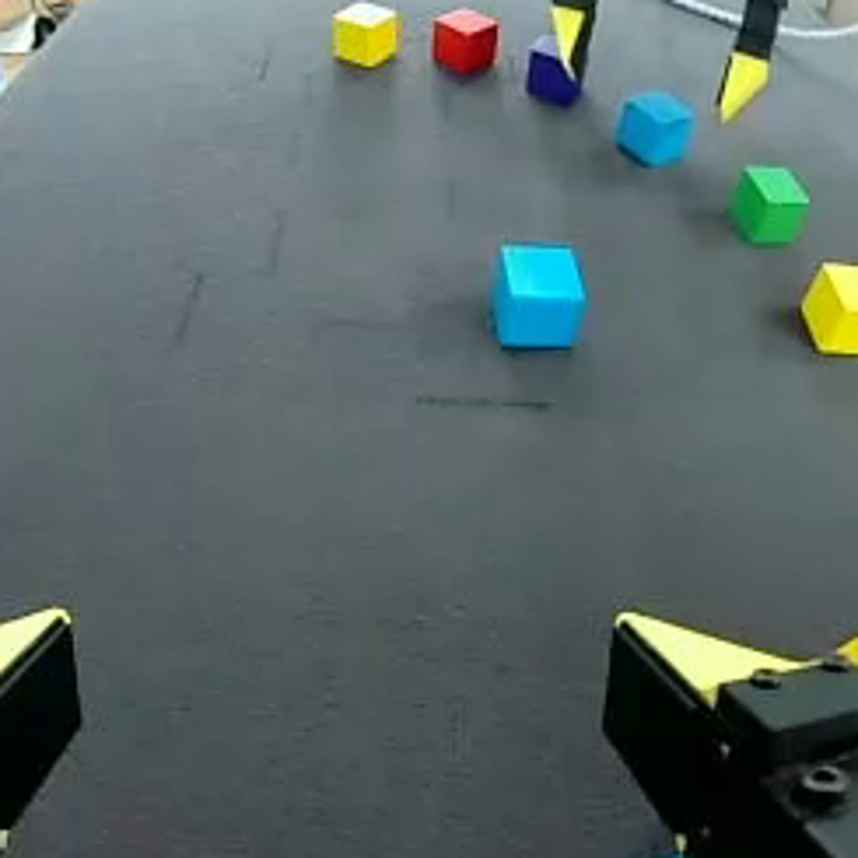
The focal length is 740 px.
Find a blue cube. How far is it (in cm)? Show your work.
Pixel: (541, 288)
Edge pixels: (541, 246), (541, 348)
Size in the image = 348 − 246 = 102 px
Real size ≈ 4.2 cm
Depth = focal length × real size / size in the image = 740 × 4.2 / 102 = 30.5 cm
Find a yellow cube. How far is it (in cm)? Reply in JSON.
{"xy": [845, 306], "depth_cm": 27.5}
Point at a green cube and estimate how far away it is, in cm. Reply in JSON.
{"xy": [768, 201], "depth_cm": 32.2}
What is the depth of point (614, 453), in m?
0.268
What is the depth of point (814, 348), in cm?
29.9
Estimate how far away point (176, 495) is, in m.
0.261
